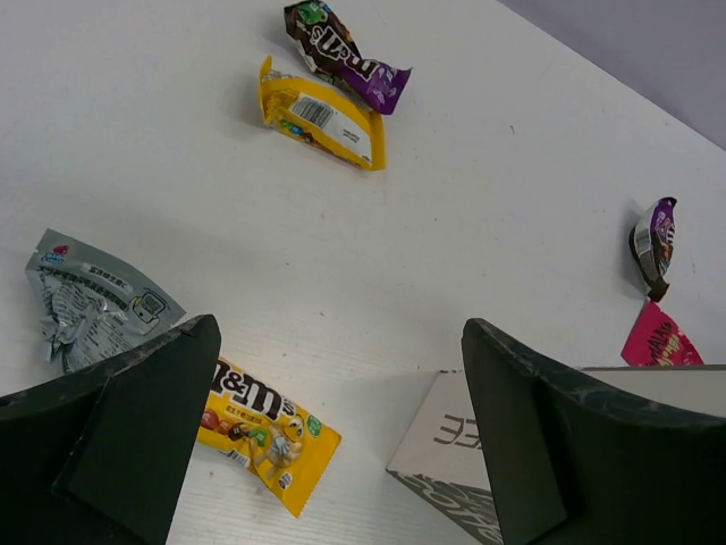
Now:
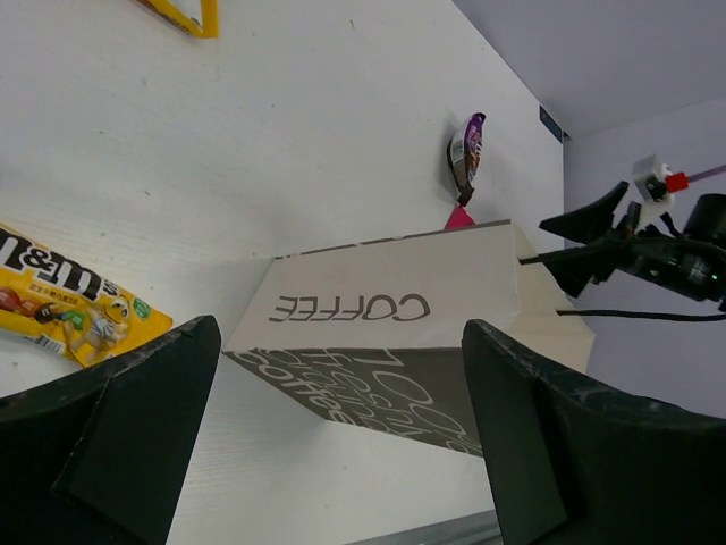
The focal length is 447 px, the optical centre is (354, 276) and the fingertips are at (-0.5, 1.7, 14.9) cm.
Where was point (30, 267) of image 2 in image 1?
[227, 390]
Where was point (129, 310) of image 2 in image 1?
[304, 429]
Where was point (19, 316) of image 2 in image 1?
[217, 434]
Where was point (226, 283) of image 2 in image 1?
[391, 398]
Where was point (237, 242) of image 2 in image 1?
[402, 356]
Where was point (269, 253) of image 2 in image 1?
[433, 366]
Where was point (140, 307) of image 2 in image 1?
[312, 424]
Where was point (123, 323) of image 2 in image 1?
[297, 442]
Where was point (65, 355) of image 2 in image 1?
[249, 469]
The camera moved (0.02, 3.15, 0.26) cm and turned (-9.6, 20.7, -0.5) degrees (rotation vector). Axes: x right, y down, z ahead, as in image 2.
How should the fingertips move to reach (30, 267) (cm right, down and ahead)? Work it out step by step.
In image 1: (227, 390)
Lens distortion: small
Corrected for the turn = (227, 390) rotated by (9.6, -20.7, 0.5) degrees = (29, 324)
Disparity in y = 324 - 267 = 57 px
Pixels from centre = 324 - 276 = 48 px
Depth = (focal length * move down - pixels from centre * move ahead) / disparity = (447 * 3.15 - 48 * 0.26) / 57 = (1408.05 - 12.48) / 57 = 1395.57 / 57 = 24.5 cm
Right of the camera ~ -18.0 cm
Down from the camera ~ -0.5 cm
Offset = (right, down, depth) - fingertips = (-18.0, -0.5, 24.5) - (-0.5, 1.7, 14.9) = (-17.5, -2.2, 9.6) cm
Would closing now pinch that exact spot? no
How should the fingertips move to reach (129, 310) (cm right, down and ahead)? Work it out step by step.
In image 1: (304, 429)
Lens distortion: small
Corrected for the turn = (304, 429) rotated by (9.6, -20.7, 0.5) degrees = (130, 360)
Disparity in y = 360 - 310 = 50 px
Pixels from centre = 360 - 276 = 84 px
Depth = (focal length * move down - pixels from centre * move ahead) / disparity = (447 * 3.15 - 84 * 0.26) / 50 = (1408.05 - 21.84) / 50 = 1386.21 / 50 = 27.7 cm
Right of the camera = (x - centre x) * depth / focal length = (129 - 354) * 27.7 / 447 = -13.9 cm
Down from the camera = (y - centre y) * depth / focal length = (310 - 276) * 27.7 / 447 = 2.1 cm
Offset = (right, down, depth) - fingertips = (-13.9, 2.1, 27.7) - (-0.5, 1.7, 14.9) = (-13.4, 0.4, 12.8) cm
Would closing now pinch that exact spot? no
